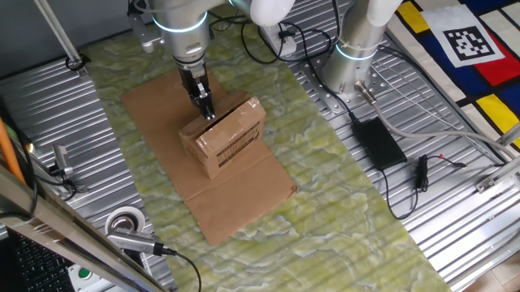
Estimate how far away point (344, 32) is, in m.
1.027
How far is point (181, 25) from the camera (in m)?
0.664
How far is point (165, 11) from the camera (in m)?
0.637
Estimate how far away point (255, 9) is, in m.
0.615
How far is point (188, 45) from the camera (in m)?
0.711
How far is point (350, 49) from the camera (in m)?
1.053
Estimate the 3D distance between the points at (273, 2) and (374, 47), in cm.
53.1
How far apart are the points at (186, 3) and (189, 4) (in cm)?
0.7
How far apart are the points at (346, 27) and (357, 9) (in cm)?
7.0
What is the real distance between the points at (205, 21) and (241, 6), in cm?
10.7
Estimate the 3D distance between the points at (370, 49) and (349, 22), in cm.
10.7
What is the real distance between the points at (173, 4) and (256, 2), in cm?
13.8
